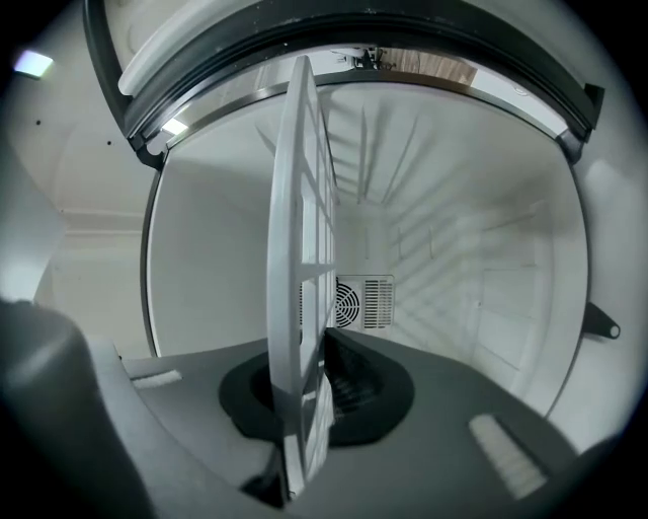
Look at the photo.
Work out whether the spot at (x=253, y=224) or the spot at (x=242, y=353) is the more distant one. -> the spot at (x=253, y=224)
Work out whether the spot at (x=255, y=201) or the spot at (x=384, y=119) is the more distant one. -> the spot at (x=255, y=201)
What's the length of the vector from the spot at (x=448, y=268) to the spot at (x=253, y=224)? -> about 0.354 m
What's the range from the camera to the spot at (x=342, y=205)? -> about 0.254 m
Where along the depth axis is the spot at (x=448, y=268), counting from the camera? -> about 0.234 m
